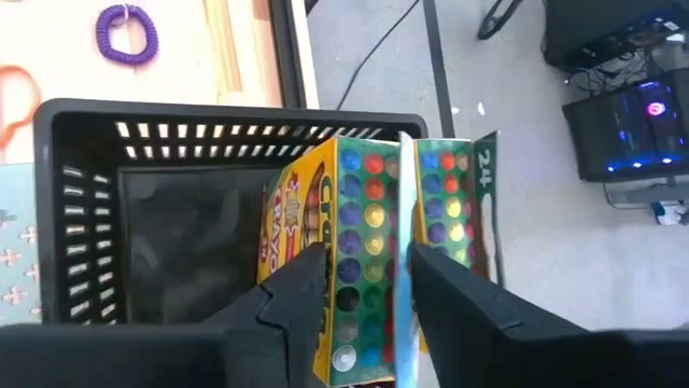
Query: you need to point at the purple coil - up or down in your camera picture?
Result: up
Query: The purple coil — how far ahead of the fingertips along the approach axis (meters)? Round it. Leave out the unit.
Result: 0.23
Query: If the end effector should aim straight at the box at <331, 195>, what in-plane move is needed (meters)? Round it. Leave out the unit. Count right and down as positive.
Result: [-0.01, -0.02]
Query: Quick one: lateral offset from the jaws to the purple coil (meters)? Round it. Leave out the unit. Positive means right.
Result: -0.19
